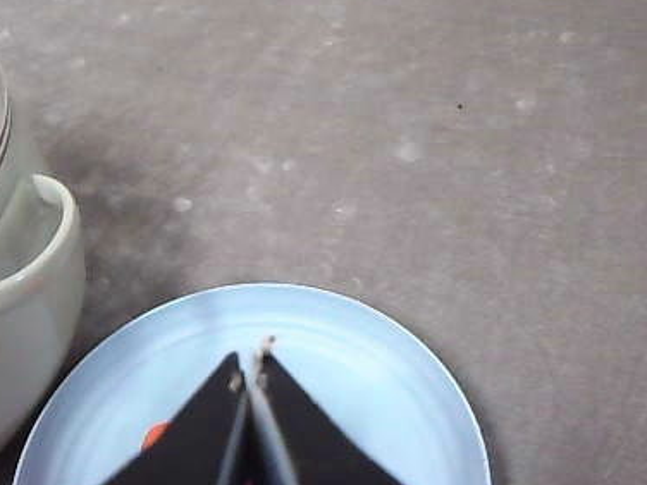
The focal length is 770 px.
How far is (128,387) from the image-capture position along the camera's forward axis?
37.9cm

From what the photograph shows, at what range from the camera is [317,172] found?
489 mm

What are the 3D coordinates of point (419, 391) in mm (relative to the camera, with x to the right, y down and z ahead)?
(44, 69, 365)

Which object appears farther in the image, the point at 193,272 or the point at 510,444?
the point at 193,272

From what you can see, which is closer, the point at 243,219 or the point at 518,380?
the point at 518,380

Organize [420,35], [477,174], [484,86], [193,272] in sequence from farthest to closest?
[420,35] → [484,86] → [477,174] → [193,272]

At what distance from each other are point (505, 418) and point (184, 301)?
163 millimetres

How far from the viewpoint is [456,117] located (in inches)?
20.29

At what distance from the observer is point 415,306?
1.359ft

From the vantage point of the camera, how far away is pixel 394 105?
0.529m

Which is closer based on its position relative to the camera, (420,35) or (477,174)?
(477,174)

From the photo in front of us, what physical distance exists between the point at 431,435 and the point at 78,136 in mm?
322

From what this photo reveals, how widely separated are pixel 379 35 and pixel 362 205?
0.597 feet

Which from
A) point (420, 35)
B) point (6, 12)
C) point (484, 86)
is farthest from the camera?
point (6, 12)

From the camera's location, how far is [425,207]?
46.2 cm

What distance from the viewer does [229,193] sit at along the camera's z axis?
480 millimetres

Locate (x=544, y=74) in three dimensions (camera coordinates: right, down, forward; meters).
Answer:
(0.148, -0.114, 0.539)

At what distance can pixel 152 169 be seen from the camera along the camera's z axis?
50.0cm

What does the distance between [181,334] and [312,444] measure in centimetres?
30.5

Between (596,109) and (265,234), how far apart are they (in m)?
0.228

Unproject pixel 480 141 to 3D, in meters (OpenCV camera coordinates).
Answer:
(0.098, -0.063, 0.498)

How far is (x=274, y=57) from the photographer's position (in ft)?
1.895

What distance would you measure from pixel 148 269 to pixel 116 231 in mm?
40
